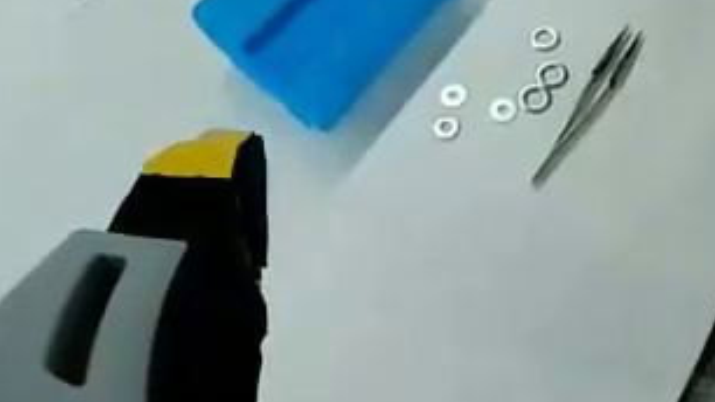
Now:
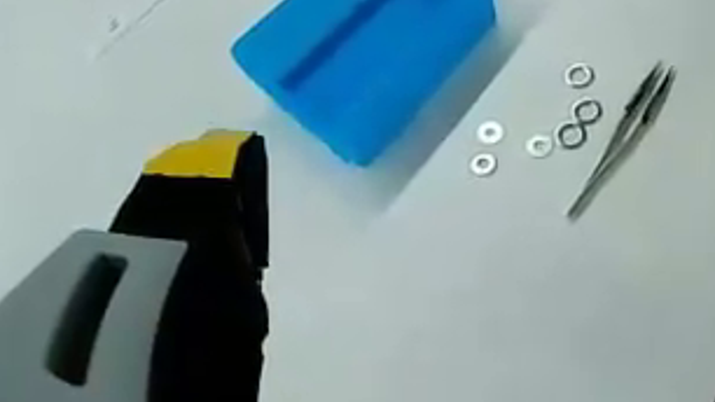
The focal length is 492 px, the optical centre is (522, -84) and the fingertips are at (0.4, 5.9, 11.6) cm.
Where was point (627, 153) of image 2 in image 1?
[593, 118]
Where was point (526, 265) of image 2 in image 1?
[490, 233]
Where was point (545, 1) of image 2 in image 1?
out of view
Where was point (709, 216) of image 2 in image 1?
[678, 185]
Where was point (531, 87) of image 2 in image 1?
[496, 49]
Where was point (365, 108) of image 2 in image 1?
[326, 71]
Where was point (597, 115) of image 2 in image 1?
[563, 79]
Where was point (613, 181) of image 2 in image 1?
[579, 146]
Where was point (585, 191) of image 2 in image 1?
[550, 156]
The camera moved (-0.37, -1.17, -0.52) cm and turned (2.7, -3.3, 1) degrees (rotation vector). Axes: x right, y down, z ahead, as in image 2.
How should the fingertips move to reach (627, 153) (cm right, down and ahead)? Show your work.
Match in image 1: (593, 118)
Lens distortion: too large to triangulate
Depth ≈ 26.1 cm
Right of the camera ≈ 6.2 cm
Down from the camera ≈ 13.9 cm
Offset = (right, down, depth) - fingertips = (6.2, 13.9, 26.1) - (0.4, 5.9, 11.6) = (5.8, 8.0, 14.5) cm
If I closed now, would that point be between the fingertips? no
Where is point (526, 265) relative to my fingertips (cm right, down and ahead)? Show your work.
Match in image 1: (490, 233)
Lens distortion: too large to triangulate
Depth ≈ 21.1 cm
Right of the camera ≈ 0.2 cm
Down from the camera ≈ 18.3 cm
Offset = (right, down, depth) - fingertips = (0.2, 18.3, 21.1) - (0.4, 5.9, 11.6) = (-0.2, 12.4, 9.5) cm
If I closed now, would that point be between the fingertips? no
